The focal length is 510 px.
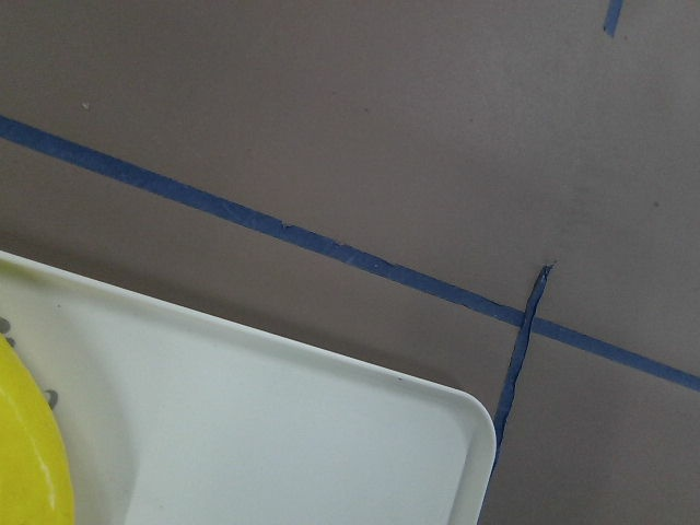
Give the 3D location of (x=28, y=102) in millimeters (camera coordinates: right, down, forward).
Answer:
(-149, -76, 235)

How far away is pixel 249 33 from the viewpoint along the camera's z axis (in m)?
0.27

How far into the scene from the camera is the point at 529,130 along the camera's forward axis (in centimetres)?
32.3

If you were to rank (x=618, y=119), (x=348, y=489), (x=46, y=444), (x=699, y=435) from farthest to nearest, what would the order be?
(x=699, y=435) > (x=618, y=119) > (x=348, y=489) > (x=46, y=444)

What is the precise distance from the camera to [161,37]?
9.98 inches

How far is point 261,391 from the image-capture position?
0.27 metres

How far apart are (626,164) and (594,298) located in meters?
0.10

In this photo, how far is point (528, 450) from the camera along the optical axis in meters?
0.32

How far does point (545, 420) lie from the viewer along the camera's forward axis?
326 millimetres

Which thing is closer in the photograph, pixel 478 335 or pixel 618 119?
pixel 478 335

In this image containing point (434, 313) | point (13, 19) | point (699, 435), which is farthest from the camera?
point (699, 435)

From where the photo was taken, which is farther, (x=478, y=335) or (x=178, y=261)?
(x=478, y=335)

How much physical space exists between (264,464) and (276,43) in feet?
0.73

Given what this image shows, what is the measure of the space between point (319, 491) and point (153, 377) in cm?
10.7

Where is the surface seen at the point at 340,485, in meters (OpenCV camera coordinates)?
(-0.005, 0.120, 0.279)

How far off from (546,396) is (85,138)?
0.30 meters

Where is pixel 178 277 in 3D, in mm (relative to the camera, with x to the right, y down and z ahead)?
(-86, 6, 255)

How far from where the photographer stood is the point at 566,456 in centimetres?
33.0

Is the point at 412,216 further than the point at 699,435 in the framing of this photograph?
No

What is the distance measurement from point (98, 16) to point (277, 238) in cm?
13.7

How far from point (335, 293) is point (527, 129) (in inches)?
6.44

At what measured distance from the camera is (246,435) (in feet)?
0.86

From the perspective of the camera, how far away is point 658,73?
0.36 meters
